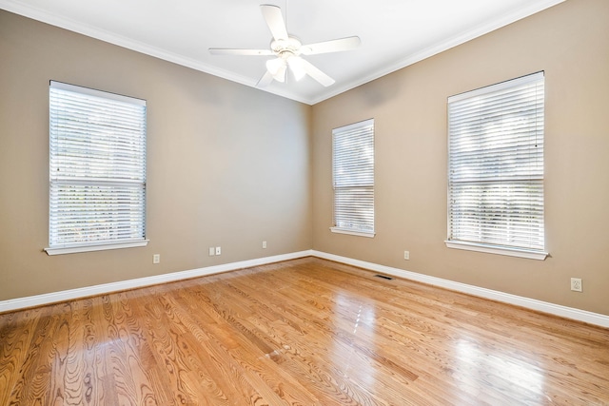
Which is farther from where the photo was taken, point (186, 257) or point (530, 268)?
point (186, 257)

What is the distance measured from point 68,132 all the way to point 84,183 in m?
0.56

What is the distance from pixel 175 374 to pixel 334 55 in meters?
3.83

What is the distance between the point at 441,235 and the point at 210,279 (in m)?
3.16

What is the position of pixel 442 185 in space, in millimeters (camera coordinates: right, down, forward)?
(1741, -217, 3445)

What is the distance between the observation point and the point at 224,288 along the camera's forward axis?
11.3ft

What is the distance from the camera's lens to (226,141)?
4.20m

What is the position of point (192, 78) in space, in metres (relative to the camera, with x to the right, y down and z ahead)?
(-1.58, -1.77, 3.86)

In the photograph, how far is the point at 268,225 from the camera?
15.5 ft

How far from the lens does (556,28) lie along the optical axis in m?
2.60

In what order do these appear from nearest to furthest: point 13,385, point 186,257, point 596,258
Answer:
point 13,385, point 596,258, point 186,257

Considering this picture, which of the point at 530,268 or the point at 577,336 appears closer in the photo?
the point at 577,336

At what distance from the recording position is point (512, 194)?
2893 mm

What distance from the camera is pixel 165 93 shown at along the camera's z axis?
3.63 metres

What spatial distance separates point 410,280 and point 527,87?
8.50 feet

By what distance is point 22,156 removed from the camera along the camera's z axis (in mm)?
2762

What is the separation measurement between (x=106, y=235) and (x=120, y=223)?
0.63 feet

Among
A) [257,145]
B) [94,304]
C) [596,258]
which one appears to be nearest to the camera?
[596,258]

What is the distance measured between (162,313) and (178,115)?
254 cm

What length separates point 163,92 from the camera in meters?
3.61

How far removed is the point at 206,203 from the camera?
4.00 metres

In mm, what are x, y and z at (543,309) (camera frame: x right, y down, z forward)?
(2353, 1048, 2676)

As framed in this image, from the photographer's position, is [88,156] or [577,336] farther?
[88,156]
